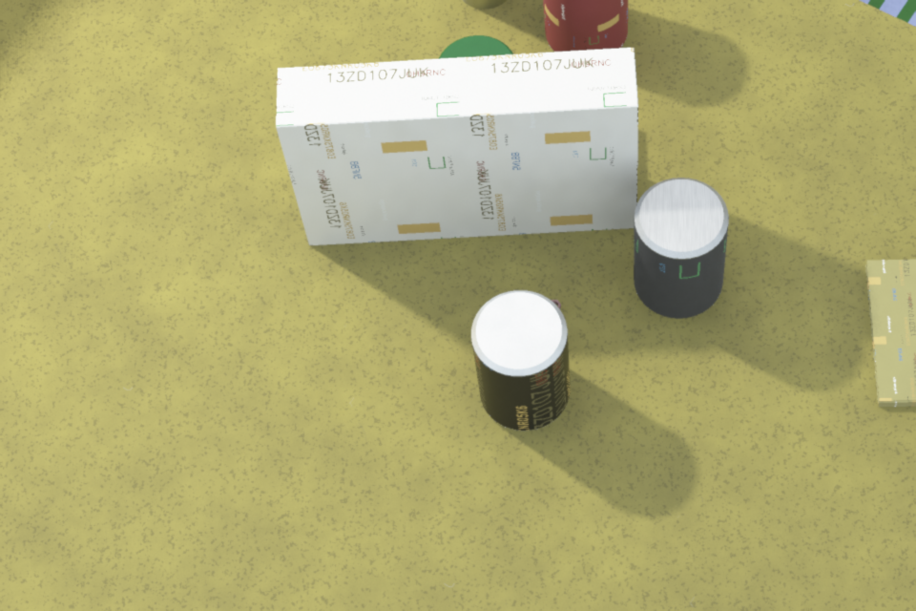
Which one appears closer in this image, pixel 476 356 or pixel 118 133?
pixel 476 356

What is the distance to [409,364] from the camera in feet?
5.439

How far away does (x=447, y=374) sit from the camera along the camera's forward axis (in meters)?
1.651

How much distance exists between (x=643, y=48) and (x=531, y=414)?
1.268 ft

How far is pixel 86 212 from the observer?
68.89 inches

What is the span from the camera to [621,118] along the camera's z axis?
1552mm

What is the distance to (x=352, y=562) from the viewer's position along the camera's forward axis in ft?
5.184

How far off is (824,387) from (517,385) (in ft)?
0.861

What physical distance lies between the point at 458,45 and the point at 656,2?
236 mm

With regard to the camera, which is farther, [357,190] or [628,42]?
[628,42]

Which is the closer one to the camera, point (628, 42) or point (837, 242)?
point (837, 242)

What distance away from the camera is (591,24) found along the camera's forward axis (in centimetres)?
172.7

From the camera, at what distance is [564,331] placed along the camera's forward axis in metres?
1.540

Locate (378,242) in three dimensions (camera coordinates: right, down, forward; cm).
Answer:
(-6.8, -5.4, 171.4)

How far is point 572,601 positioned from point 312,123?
421mm

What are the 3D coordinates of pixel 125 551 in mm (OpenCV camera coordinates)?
(-265, 196, 1599)

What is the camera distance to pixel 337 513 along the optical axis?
63.02 inches
